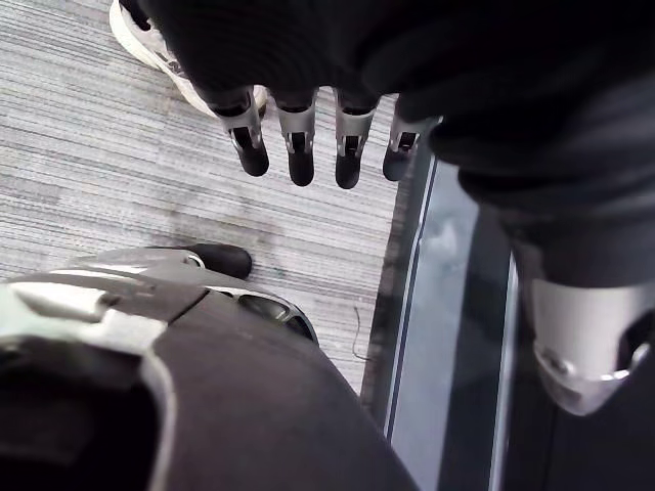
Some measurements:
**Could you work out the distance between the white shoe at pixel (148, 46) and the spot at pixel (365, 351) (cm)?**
63.9 cm.

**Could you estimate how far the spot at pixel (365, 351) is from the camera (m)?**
0.604 m.

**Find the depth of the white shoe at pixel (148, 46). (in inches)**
19.6 in.

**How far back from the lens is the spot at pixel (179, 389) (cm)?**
8.4 cm.

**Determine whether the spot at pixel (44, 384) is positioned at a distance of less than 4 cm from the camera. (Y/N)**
N.

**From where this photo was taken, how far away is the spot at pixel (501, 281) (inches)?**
21.4 in.

